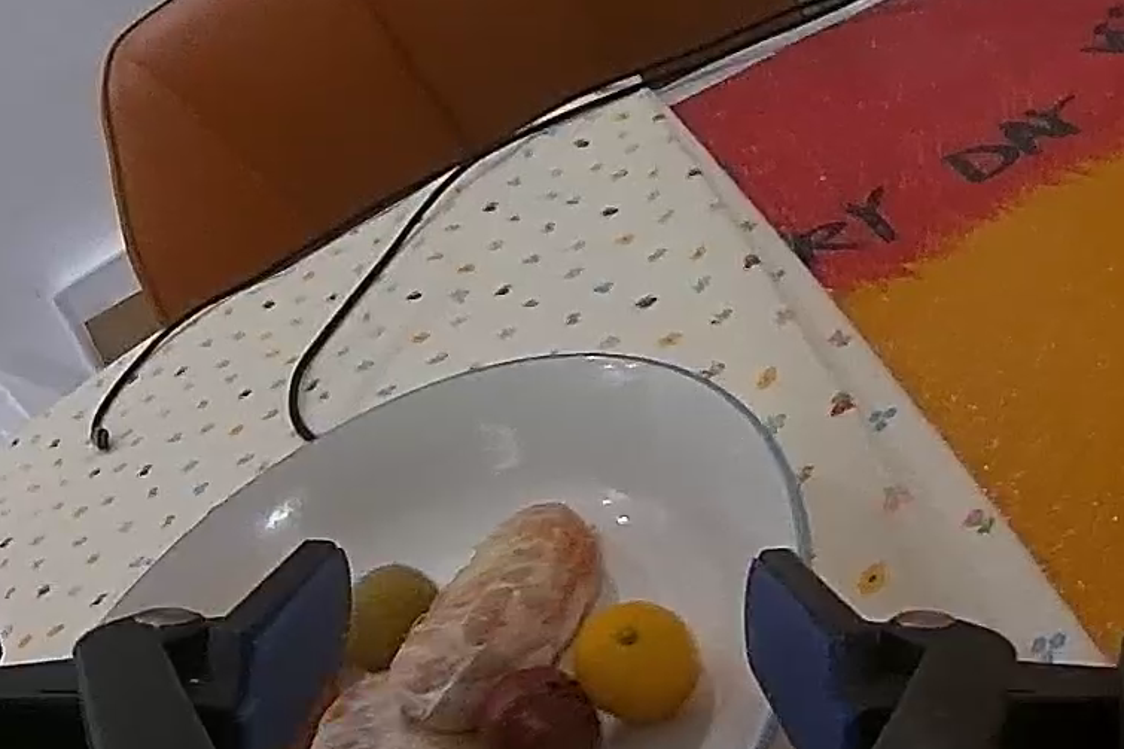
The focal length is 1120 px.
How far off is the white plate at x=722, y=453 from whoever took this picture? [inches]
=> 9.3 inches
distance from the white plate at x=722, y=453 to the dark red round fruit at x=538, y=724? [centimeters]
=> 7.0 centimeters
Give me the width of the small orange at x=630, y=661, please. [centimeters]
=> 2.4 centimeters
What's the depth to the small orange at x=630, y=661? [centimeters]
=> 21.0 centimeters
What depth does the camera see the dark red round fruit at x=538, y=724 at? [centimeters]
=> 20.9 centimeters
